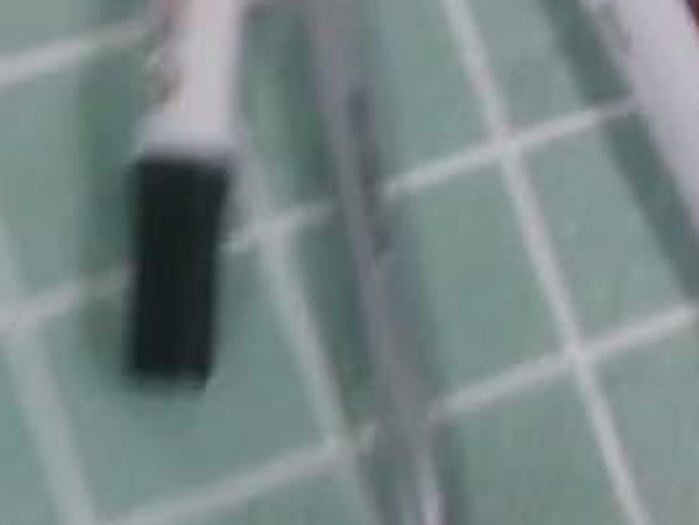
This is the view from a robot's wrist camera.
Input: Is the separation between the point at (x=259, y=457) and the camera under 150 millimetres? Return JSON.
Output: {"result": false}
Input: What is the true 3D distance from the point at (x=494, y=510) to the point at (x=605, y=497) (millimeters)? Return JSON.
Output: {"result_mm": 21}
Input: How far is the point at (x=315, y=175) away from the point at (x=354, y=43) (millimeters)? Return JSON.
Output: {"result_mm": 26}
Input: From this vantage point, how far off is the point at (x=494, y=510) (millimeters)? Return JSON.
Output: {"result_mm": 282}
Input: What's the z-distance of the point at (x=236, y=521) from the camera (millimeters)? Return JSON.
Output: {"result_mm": 268}
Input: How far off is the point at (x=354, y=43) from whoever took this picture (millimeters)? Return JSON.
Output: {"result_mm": 292}
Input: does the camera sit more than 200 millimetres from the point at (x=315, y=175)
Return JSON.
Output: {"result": true}
